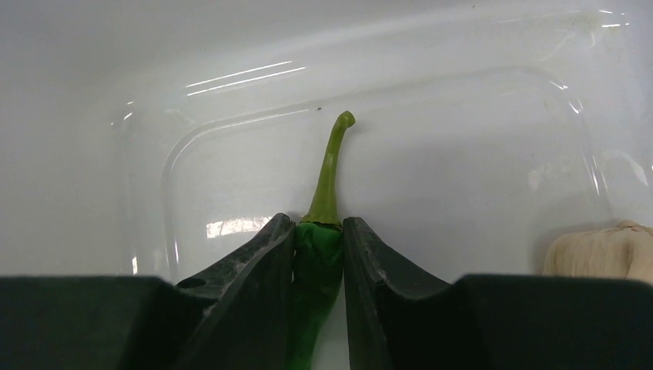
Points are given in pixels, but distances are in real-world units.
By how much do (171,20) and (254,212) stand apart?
0.093m

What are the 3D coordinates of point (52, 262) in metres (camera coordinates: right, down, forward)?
(-0.130, 0.038, 0.157)

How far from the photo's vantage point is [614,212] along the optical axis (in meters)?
0.144

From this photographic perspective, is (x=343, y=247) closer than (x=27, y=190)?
Yes

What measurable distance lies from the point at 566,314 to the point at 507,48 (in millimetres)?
157

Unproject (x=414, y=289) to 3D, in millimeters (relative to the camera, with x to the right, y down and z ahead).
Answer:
(20, 23, 71)

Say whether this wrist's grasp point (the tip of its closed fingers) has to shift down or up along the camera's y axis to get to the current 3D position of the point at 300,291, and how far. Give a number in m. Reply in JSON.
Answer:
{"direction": "down", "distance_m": 0.025}

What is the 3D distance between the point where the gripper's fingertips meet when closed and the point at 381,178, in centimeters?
3.5

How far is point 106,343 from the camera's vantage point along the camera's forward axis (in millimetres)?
29

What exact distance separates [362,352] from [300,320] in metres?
0.057

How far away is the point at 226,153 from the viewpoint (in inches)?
6.20

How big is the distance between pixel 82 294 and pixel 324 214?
106 millimetres

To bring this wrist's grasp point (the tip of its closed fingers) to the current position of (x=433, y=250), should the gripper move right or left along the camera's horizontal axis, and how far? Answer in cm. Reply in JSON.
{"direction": "right", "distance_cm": 5.1}

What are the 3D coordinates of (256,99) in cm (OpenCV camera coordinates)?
(-3.2, -4.0, 15.9)

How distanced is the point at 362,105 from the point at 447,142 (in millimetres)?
42

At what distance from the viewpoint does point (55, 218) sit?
15.9cm

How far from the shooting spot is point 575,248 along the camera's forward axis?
0.397ft

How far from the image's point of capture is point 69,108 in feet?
0.538

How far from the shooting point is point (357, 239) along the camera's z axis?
113 millimetres

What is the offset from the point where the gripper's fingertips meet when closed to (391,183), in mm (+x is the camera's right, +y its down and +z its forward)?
(33, -18, 2)

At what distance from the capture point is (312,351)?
13.7 cm

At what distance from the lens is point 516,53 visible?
6.02 inches

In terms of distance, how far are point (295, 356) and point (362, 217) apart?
6.4 centimetres

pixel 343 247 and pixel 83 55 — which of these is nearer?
pixel 343 247

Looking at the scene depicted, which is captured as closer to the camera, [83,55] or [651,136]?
[651,136]
